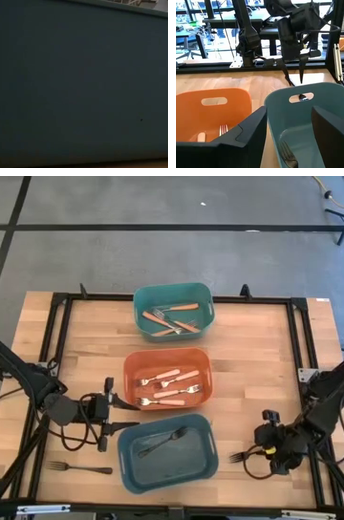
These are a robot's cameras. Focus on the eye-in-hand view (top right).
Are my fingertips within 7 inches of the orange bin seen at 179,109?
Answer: nope
